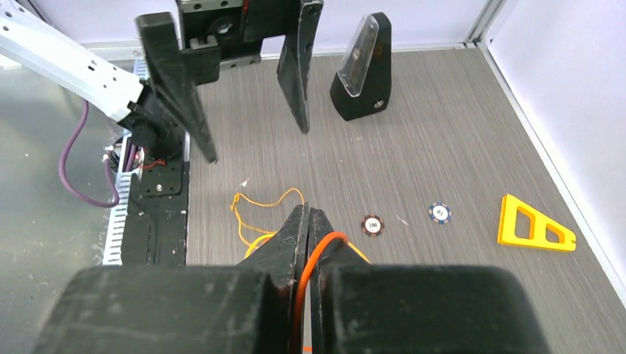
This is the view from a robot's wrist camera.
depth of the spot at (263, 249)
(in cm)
9.3
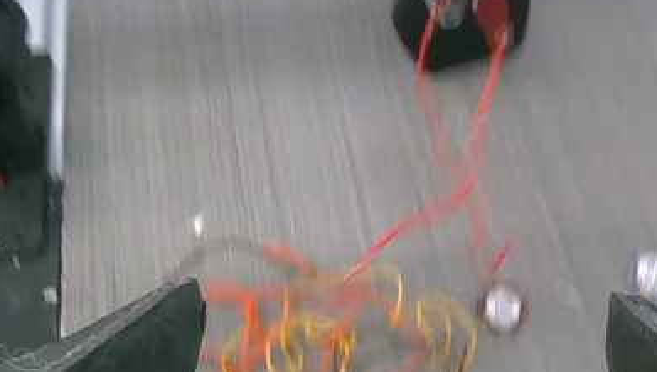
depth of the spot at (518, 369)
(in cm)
51.5
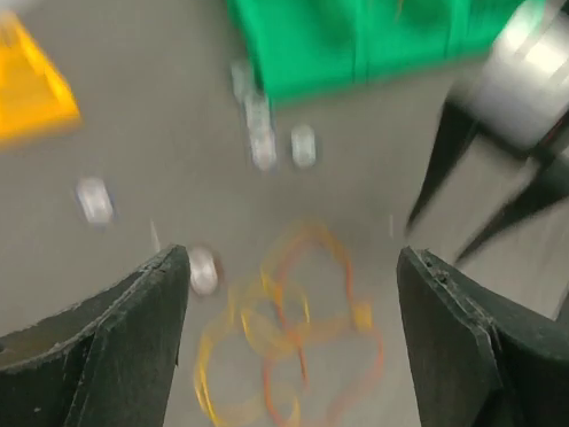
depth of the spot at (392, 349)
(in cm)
47.5
